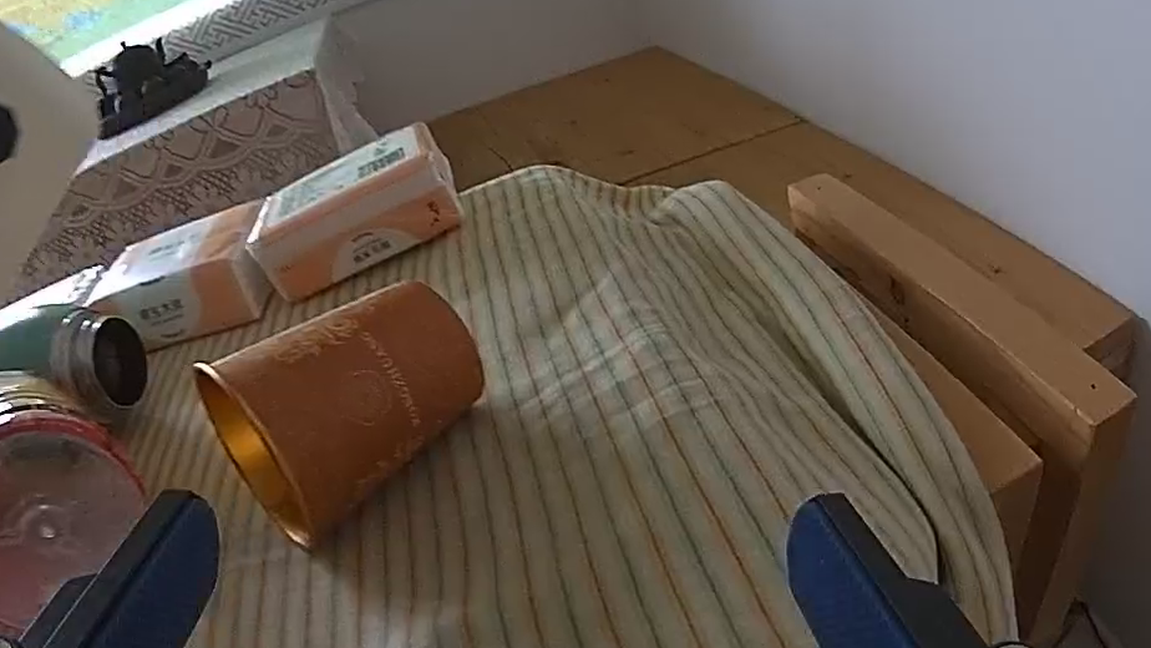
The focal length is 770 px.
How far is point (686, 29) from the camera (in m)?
1.55
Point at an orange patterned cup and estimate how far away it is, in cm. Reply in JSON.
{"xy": [346, 406], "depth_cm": 23.6}
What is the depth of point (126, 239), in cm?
107.0
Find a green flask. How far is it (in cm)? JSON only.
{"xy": [59, 349], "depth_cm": 32.2}
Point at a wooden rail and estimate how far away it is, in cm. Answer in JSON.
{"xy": [958, 294], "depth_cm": 29.1}
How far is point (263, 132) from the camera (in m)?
1.04
